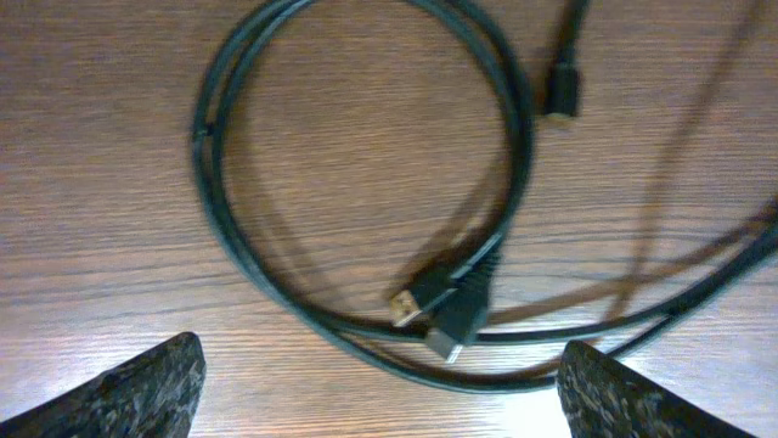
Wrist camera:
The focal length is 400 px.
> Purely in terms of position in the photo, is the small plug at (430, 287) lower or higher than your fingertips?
higher
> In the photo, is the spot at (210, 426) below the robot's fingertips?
yes
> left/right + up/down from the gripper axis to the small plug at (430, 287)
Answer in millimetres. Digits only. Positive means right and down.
[+18, +29]
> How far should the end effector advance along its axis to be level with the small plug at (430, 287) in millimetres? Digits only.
70
